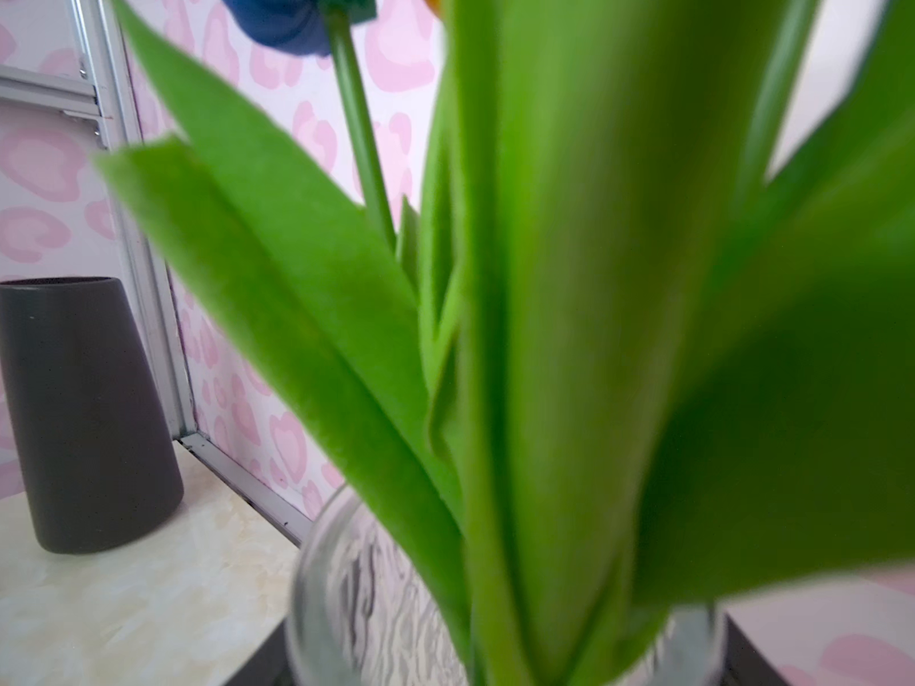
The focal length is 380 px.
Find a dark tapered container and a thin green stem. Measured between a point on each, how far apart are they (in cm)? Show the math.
Dark tapered container: at (92, 439), depth ≈ 31.5 cm
Thin green stem: at (348, 75), depth ≈ 7.1 cm
Difference across the image ≈ 32.9 cm
Depth difference = 31.5 − 7.1 = 24.4 cm
Distance = √(difference across the image² + depth difference²) = √(32.9² + 24.4²) = 41.0 cm
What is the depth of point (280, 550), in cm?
33.7
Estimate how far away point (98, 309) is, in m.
0.309
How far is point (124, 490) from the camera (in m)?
0.332
